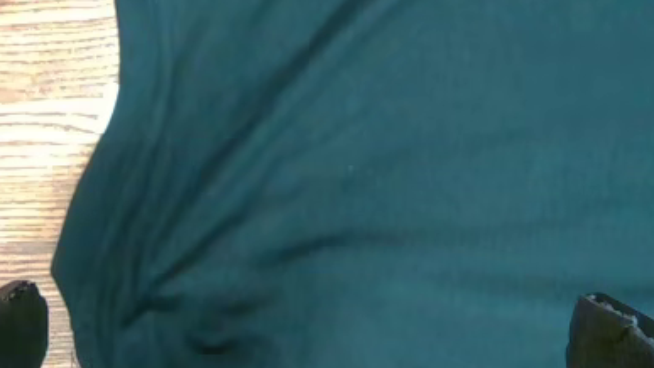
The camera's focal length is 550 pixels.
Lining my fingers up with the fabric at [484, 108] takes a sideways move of 9 centimetres to the right.
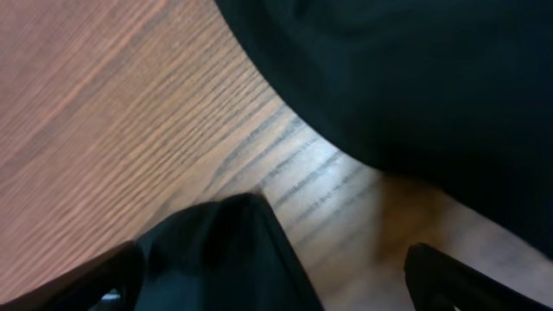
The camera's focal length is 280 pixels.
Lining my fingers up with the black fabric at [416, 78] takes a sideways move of 5 centimetres to the right.
